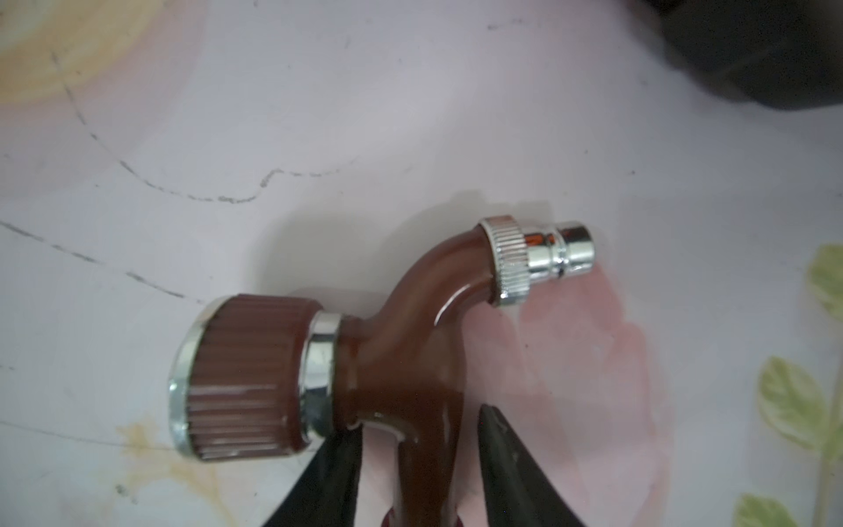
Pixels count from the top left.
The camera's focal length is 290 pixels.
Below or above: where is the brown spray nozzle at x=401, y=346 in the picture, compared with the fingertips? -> above
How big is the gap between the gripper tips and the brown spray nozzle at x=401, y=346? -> 3.5 cm
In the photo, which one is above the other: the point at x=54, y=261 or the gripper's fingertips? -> the point at x=54, y=261
